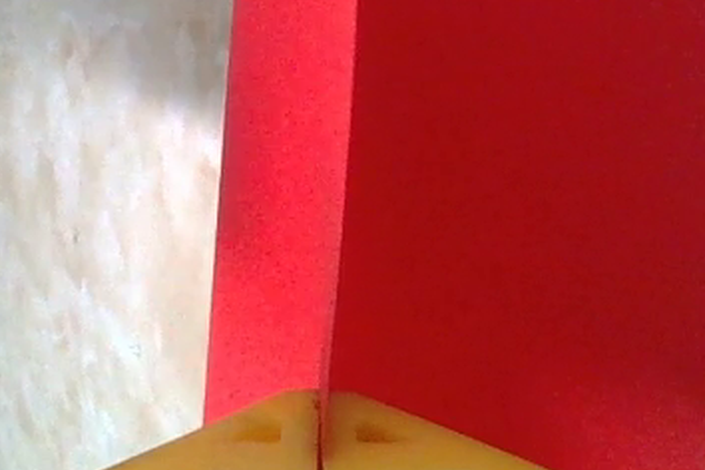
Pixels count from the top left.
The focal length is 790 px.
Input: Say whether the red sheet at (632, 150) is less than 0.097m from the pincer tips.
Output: Yes.
